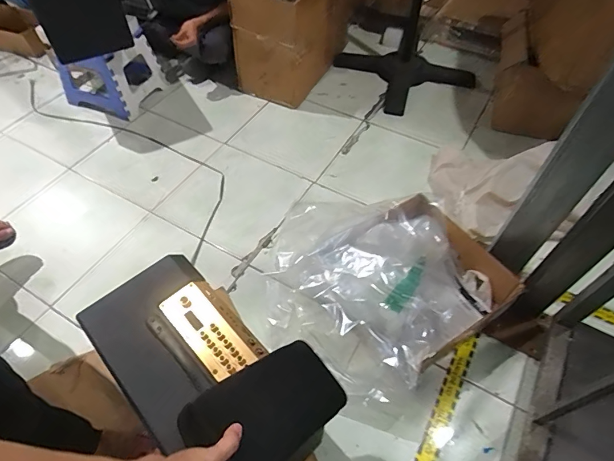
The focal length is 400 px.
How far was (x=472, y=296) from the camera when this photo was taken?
3.647 ft

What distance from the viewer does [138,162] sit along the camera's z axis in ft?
4.78

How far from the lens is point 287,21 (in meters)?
1.42

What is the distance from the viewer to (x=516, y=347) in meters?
1.07

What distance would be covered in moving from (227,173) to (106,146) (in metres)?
0.50

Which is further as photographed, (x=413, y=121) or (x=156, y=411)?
(x=413, y=121)

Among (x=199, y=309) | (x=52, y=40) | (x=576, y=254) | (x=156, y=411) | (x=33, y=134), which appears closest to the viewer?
(x=156, y=411)

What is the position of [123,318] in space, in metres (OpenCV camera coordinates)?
(-0.362, 0.173, 0.791)

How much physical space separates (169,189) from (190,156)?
0.17 m

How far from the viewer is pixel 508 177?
1.18m

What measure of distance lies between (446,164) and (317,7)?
2.422ft

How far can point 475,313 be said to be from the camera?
1.09 m

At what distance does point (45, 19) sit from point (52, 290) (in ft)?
2.69

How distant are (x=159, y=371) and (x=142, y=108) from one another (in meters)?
1.24

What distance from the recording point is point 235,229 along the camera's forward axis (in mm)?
1276

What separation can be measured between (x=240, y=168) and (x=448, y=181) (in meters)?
0.71

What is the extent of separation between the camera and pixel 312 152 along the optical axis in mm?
1493

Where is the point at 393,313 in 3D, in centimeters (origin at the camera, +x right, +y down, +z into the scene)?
(20.7, 19.9, 96.0)

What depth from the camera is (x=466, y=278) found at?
1131mm

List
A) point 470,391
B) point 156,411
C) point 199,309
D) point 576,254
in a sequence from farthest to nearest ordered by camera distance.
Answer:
point 470,391, point 576,254, point 199,309, point 156,411

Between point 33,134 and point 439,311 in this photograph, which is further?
point 33,134

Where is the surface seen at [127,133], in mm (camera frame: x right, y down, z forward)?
(-693, -375, 1544)

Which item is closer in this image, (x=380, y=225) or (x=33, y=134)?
(x=380, y=225)
